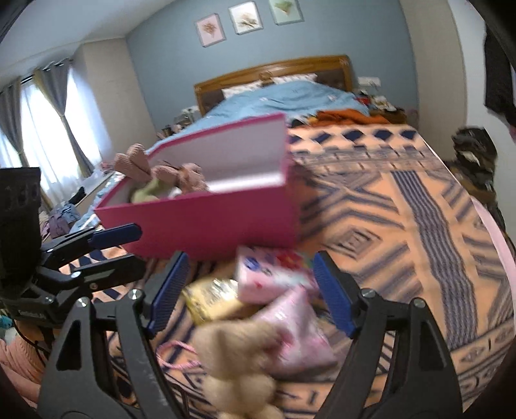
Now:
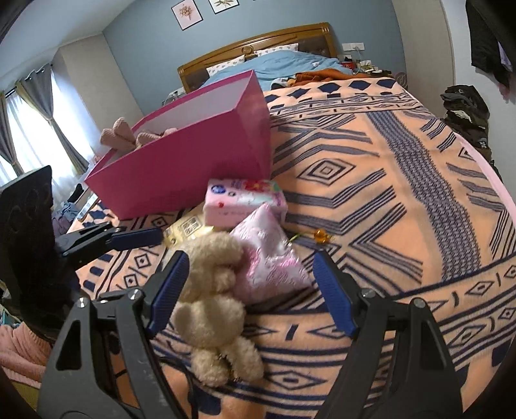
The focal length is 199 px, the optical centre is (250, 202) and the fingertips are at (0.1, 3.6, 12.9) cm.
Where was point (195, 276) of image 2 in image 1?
[232, 359]
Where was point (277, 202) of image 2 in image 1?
[312, 284]
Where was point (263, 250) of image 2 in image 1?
[297, 334]
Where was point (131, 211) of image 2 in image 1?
[142, 250]
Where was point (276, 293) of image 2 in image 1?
[303, 368]
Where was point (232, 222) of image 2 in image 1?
[263, 298]
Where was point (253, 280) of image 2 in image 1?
[285, 359]
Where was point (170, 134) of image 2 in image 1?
[202, 195]
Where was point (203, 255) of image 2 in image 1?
[242, 343]
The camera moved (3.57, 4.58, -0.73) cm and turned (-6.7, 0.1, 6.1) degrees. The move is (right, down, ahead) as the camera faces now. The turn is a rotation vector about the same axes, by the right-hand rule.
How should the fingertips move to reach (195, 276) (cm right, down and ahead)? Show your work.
In image 1: (232, 359)
Lens distortion: too large to triangulate
Depth ≈ 12.2 cm
Right of the camera ≈ -3.6 cm
Down from the camera ≈ 4.9 cm
From the fingertips = (right, down, depth) − fingertips = (-3.6, 4.9, 12.2) − (0.1, 3.6, 12.9) = (-3.7, 1.3, -0.7) cm
Between the fingers? maybe
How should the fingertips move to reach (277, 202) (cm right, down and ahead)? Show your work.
In image 1: (312, 284)
Lens distortion: too large to triangulate
Depth ≈ 17.4 cm
Right of the camera = (x − centre x) × depth / focal length = (277 − 250) × 17.4 / 199 = 2.4 cm
Down from the camera = (y − centre y) × depth / focal length = (202 − 202) × 17.4 / 199 = 0.0 cm
From the fingertips = (right, down, depth) − fingertips = (2.4, 0.0, 17.4) − (0.1, 3.6, 12.9) = (2.3, -3.6, 4.5) cm
Between the fingers? no
